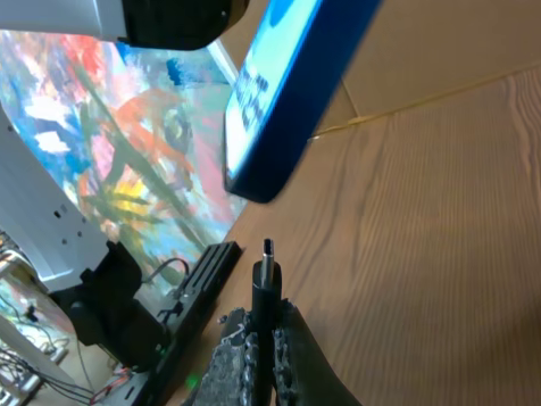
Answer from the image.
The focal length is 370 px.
**Check if the point at (41,107) is closer to camera than the point at (233,235).
[a] Yes
[b] No**
[b] No

**The point at (464,291) or the point at (416,185), farther from camera?
[a] the point at (464,291)
[b] the point at (416,185)**
[b] the point at (416,185)

**With the point at (518,248) as zero, what's the depth of the point at (325,209)?
[a] 22.0cm
[b] 40.7cm**
[a] 22.0cm

**distance from the point at (518,248) to the point at (416,185)?
[a] 72.8cm
[b] 17.1cm
[c] 35.3cm**
[b] 17.1cm

